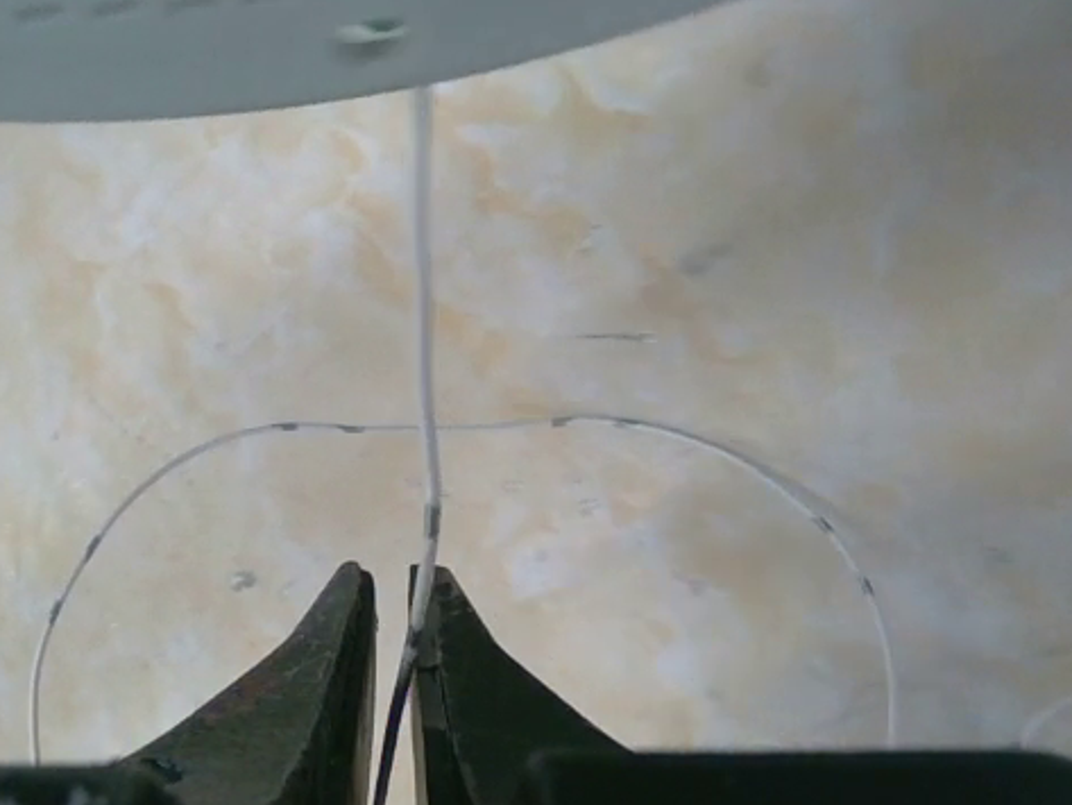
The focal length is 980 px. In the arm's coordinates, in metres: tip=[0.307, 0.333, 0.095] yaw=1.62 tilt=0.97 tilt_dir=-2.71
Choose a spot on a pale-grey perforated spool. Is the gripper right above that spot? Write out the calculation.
Pale-grey perforated spool: pixel (50, 10)
Spot straight below the gripper: (571, 544)
Gap right in the image ≈ 0.028 m (as if seen from straight overhead; perspective puts the point's pixel left of the landing spot)
Gap up in the image ≈ 0.045 m
Image right, in the arm's axes = (cos(yaw), sin(yaw)) = (cos(1.62), sin(1.62)) = (-0.049, 0.999)
Image up, in the arm's axes = (-sin(yaw), cos(yaw)) = (-0.999, -0.049)
Move = gap right × image right + gap up × image up = 0.028 × (-0.049, 0.999) + 0.045 × (-0.999, -0.049) = (-0.046, 0.026) m
Target = tip + move = (0.307, 0.333) + (-0.046, 0.026) = (0.261, 0.359) m
Distance to move = √((-0.046)² + 0.026²) = 0.053 m
Lined up (within 0.02 m)? 0.053 ≥ 0.02, so no
